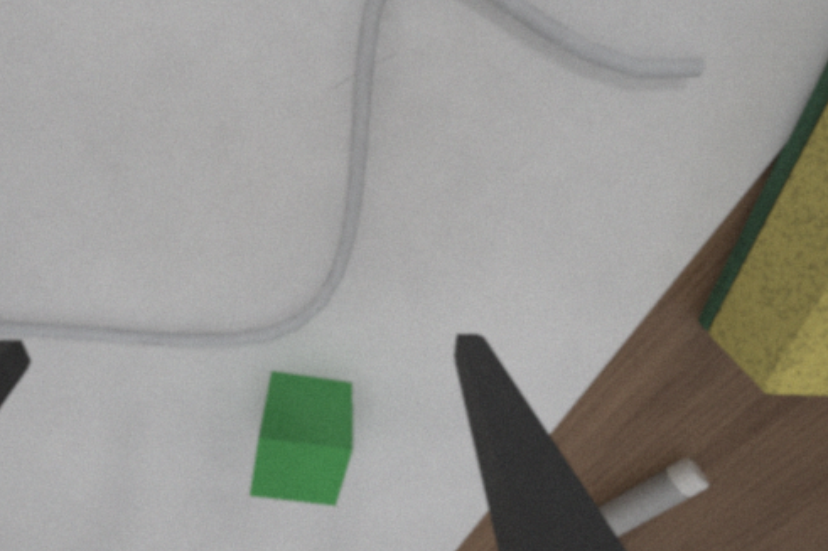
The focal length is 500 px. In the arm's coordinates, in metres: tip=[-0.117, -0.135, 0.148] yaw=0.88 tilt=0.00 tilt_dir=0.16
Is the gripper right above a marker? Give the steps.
Marker: pixel (655, 496)
Going straight down, the gripper lands at: (286, 189)
Error right in the image ≈ 0.158 m
Error up in the image ≈ -0.149 m
Image right, in the arm's axes = (cos(yaw), sin(yaw)) = (cos(0.88), sin(0.88)) = (0.637, 0.771)
Image up, in the arm's axes = (-sin(yaw), cos(yaw)) = (-0.771, 0.637)
Move = error right × image right + error up × image up = 0.158 × (0.637, 0.771) + (-0.149) × (-0.771, 0.637) = (0.216, 0.027) m
Goal = tip + move = (-0.117, -0.135) + (0.216, 0.027) = (0.099, -0.108) m
Distance to move = √(0.216² + 0.027²) = 0.218 m
Lined up (within 0.02 m)? 0.218 ≥ 0.02, so no
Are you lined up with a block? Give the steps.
Block: pixel (304, 438)
Going straight down, the gripper lands at: (286, 189)
Error right in the image ≈ 0.003 m
Error up in the image ≈ -0.081 m
Image right, in the arm's axes = (cos(yaw), sin(yaw)) = (cos(0.88), sin(0.88)) = (0.637, 0.771)
Image up, in the arm's axes = (-sin(yaw), cos(yaw)) = (-0.771, 0.637)
Move = error right × image right + error up × image up = 0.003 × (0.637, 0.771) + (-0.081) × (-0.771, 0.637) = (0.064, -0.049) m
Goal = tip + move = (-0.117, -0.135) + (0.064, -0.049) = (-0.053, -0.184) m
Distance to move = √(0.064² + (-0.049)²) = 0.081 m
Lined up (within 0.02 m)? 0.081 ≥ 0.02, so no
